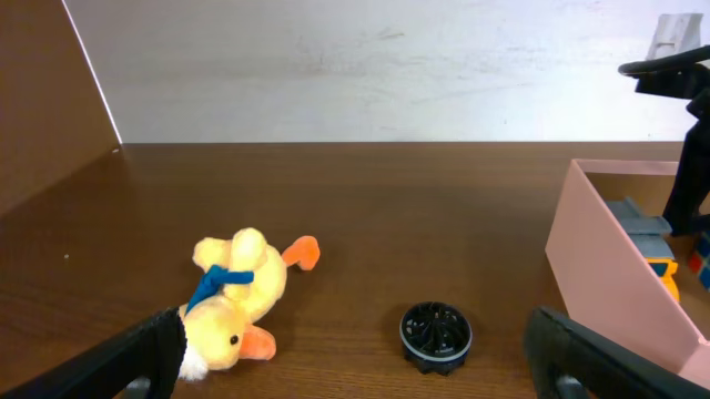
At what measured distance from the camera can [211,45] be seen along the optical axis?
0.579 meters

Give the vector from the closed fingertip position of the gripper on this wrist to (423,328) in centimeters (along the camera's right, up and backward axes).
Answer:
(5.0, -6.2, -17.3)

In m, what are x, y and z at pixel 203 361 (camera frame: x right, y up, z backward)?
(-0.105, -0.110, -0.244)

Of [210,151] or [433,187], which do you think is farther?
[210,151]

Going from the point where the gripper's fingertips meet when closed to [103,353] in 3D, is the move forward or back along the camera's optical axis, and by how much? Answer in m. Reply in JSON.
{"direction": "back", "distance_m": 0.027}

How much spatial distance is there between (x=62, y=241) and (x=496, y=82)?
0.628 m

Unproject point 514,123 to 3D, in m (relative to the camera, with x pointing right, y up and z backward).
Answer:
(0.256, 0.125, -0.584)

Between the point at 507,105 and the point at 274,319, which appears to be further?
the point at 507,105

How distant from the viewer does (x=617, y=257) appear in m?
0.220

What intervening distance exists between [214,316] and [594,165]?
320mm

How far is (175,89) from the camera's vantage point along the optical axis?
624 mm

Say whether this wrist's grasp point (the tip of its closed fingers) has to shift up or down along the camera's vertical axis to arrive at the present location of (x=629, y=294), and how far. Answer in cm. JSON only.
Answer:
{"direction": "down", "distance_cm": 2.0}

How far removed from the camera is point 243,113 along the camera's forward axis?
0.632 meters

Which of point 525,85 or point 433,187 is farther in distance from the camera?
point 525,85

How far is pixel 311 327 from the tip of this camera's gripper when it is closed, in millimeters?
222

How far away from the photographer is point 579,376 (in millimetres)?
73

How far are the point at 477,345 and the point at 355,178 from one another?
0.967ft

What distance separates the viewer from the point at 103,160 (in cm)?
63.0

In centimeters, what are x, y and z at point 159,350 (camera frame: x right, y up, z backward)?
(-4.6, -3.5, -8.4)

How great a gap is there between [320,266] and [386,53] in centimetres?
35.7

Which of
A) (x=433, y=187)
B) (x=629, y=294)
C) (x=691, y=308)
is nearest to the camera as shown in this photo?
(x=629, y=294)

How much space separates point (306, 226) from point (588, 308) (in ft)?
0.937

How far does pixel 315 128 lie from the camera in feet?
2.066

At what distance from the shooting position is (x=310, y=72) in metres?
0.581

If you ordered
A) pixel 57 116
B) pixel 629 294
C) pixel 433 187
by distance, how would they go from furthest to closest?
pixel 57 116, pixel 433 187, pixel 629 294

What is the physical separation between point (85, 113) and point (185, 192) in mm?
285

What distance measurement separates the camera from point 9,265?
0.394 metres
